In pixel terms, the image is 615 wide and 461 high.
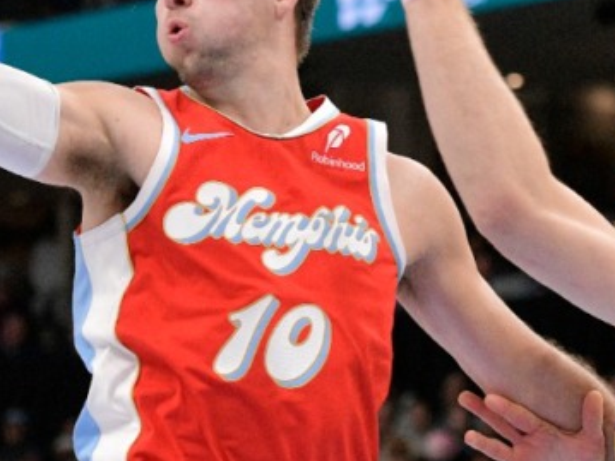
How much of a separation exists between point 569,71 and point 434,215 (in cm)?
1578

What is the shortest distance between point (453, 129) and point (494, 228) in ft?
0.59

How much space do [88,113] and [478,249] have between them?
12.4 metres

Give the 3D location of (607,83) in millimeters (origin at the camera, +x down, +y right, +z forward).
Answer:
(-1507, 3067, 20463)

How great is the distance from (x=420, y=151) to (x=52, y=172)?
16366mm

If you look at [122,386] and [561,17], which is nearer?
[122,386]

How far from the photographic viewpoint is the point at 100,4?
19.0 m

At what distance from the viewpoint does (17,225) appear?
28534 mm

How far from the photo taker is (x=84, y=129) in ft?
13.4

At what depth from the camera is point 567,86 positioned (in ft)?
67.1

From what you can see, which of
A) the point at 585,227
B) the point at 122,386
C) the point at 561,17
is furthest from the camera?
the point at 561,17

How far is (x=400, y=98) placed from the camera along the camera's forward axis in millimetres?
20735

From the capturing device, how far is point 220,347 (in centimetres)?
408

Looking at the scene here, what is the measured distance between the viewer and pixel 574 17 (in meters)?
18.1

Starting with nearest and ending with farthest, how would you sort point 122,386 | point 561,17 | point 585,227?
point 585,227 → point 122,386 → point 561,17

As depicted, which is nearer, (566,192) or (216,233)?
(566,192)

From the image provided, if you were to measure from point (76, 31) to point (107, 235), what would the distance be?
14.6 m

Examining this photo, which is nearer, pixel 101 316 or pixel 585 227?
pixel 585 227

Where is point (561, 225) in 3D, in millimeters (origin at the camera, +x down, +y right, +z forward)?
(-9, 420, 3323)

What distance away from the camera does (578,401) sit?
4393mm

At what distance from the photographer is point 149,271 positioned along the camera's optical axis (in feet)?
13.5

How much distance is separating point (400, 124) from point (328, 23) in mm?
3630

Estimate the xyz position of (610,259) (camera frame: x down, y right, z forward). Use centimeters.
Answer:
(5, 51, 335)
